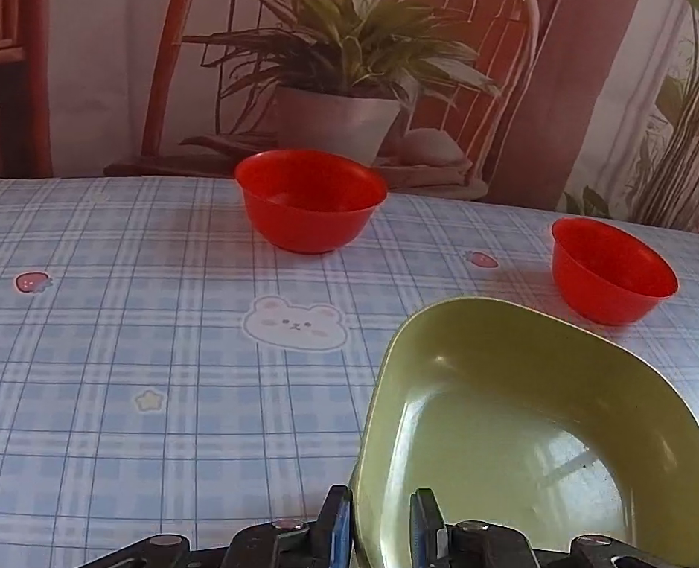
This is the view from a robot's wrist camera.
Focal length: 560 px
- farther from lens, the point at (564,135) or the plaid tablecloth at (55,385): the point at (564,135)
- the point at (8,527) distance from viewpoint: 0.20 m
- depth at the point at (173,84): 0.52 m
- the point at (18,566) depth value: 0.18 m
